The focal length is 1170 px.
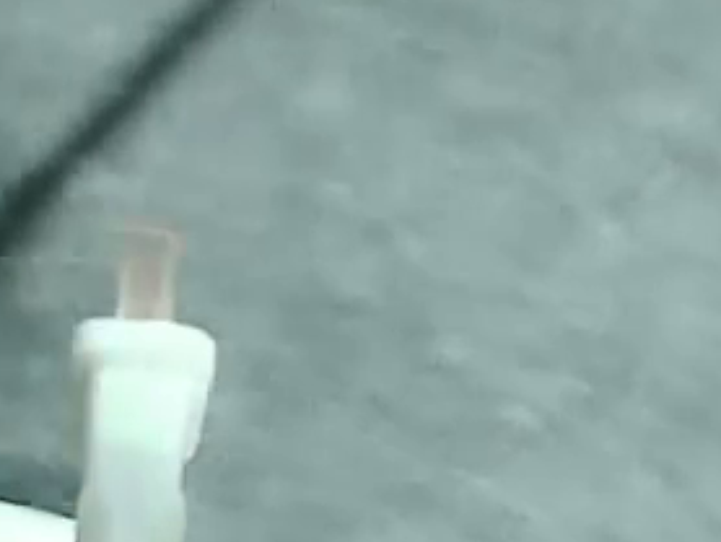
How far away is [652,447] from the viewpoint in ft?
0.693

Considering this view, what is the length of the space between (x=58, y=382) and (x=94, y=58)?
5.9 cm

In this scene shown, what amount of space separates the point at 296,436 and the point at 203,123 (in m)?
0.059

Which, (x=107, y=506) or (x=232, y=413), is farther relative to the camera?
(x=232, y=413)

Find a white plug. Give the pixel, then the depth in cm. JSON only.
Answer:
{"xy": [141, 395], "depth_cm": 12.9}

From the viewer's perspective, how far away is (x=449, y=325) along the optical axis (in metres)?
0.211

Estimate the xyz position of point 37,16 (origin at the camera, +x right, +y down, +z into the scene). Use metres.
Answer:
(-0.058, -0.046, 0.212)

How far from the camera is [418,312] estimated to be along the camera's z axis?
0.690 feet

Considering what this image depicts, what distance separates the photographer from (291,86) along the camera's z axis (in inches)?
8.46

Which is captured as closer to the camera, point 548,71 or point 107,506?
point 107,506

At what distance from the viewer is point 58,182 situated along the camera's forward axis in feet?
0.676

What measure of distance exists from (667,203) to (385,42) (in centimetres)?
5.8

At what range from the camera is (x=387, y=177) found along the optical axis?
214mm

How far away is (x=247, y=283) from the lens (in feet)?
0.682

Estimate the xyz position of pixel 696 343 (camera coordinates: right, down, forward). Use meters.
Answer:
(0.059, 0.013, 0.215)

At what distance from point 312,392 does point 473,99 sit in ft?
0.197

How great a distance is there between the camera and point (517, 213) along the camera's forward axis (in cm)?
21.5

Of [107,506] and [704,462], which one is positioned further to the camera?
[704,462]
